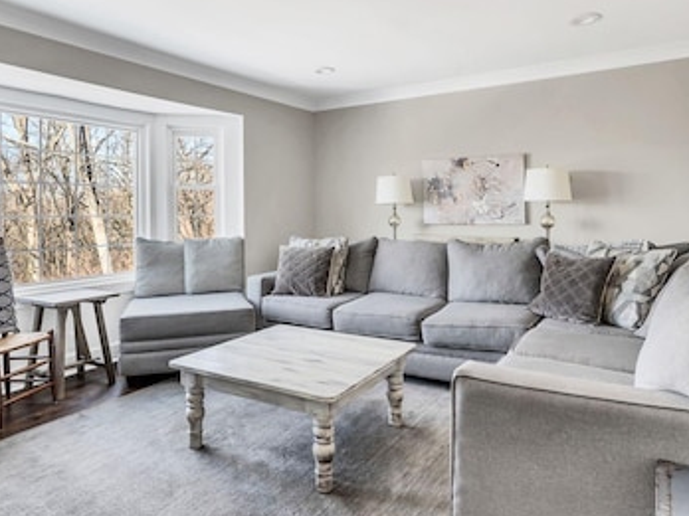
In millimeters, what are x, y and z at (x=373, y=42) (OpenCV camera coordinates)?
(188, -1505, 3389)

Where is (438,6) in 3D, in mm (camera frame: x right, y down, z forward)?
(527, -1442, 2800)

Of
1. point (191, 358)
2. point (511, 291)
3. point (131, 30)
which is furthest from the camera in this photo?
point (511, 291)

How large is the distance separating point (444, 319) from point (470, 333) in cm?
19

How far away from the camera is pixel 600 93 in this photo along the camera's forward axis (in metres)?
3.90

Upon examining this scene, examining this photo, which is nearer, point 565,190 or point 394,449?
point 394,449

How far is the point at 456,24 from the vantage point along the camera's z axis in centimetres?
308

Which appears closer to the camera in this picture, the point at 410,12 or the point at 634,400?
the point at 634,400

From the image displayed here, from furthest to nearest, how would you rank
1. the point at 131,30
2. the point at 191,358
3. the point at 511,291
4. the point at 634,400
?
the point at 511,291 → the point at 131,30 → the point at 191,358 → the point at 634,400

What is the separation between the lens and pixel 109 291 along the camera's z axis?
151 inches

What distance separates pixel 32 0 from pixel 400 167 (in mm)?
3175

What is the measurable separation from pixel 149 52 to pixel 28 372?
2.35 metres

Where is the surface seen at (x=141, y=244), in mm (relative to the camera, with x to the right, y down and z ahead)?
(-1644, -124, 3940)

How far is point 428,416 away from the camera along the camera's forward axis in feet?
9.53

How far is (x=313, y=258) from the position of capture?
4087 millimetres

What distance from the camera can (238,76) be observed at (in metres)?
4.20

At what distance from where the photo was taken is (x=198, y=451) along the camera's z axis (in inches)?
96.3

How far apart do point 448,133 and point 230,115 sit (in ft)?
6.41

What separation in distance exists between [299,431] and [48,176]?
2.69 m

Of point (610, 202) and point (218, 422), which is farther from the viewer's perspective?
point (610, 202)

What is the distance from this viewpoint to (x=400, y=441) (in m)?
2.60

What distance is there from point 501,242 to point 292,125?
229 centimetres

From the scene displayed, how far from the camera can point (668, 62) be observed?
3672 mm
